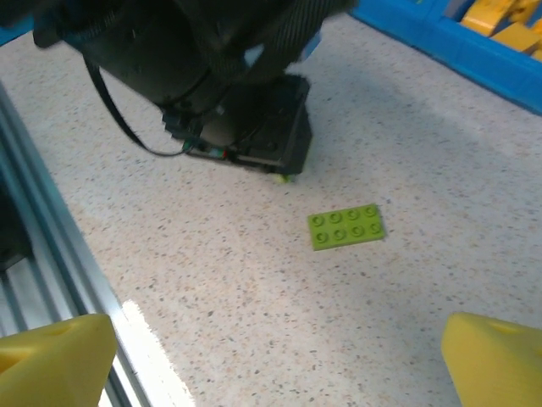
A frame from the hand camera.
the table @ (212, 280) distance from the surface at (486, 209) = 25.7 cm.
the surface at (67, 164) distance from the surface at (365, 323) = 35.6 cm.
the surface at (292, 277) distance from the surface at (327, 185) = 9.7 cm.
